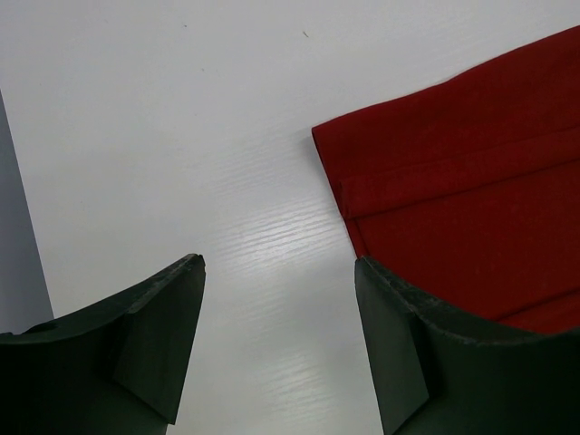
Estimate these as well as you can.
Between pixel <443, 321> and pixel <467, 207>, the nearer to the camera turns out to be pixel <443, 321>.
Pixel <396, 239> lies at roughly 27.6 cm from the camera.
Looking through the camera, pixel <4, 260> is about 30.2 cm away.
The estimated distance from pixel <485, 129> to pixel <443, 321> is 24.7 cm.
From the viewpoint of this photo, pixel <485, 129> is 27.4 cm away.
